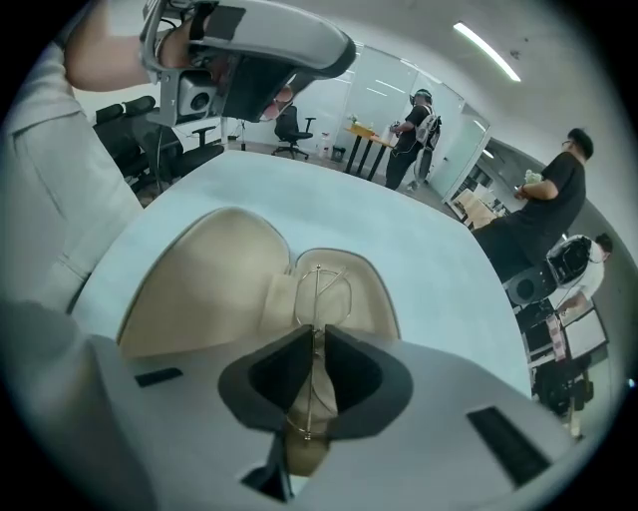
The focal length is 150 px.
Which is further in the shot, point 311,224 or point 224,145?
point 224,145

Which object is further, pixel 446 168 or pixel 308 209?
pixel 446 168

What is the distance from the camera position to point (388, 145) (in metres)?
1.679

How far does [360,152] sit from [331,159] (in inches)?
23.90

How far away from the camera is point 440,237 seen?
0.299 metres

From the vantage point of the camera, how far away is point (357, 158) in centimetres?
270.4

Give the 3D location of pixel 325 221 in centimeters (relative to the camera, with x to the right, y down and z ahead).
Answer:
(1.2, -5.1, 23.6)

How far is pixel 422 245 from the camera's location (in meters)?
0.261

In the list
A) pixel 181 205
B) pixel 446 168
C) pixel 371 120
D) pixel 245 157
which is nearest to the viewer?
pixel 181 205

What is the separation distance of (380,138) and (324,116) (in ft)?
4.288

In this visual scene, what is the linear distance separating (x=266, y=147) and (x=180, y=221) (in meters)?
3.381

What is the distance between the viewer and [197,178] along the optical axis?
23.6 cm

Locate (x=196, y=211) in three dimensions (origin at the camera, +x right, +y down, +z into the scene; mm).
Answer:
(-185, -64, 190)

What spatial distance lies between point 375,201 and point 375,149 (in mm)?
3121

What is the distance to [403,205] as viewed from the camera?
33.7cm

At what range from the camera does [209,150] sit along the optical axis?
44.23 inches

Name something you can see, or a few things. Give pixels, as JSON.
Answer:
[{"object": "open beige glasses case", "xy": [215, 274]}]

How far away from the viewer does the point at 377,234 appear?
0.810ft
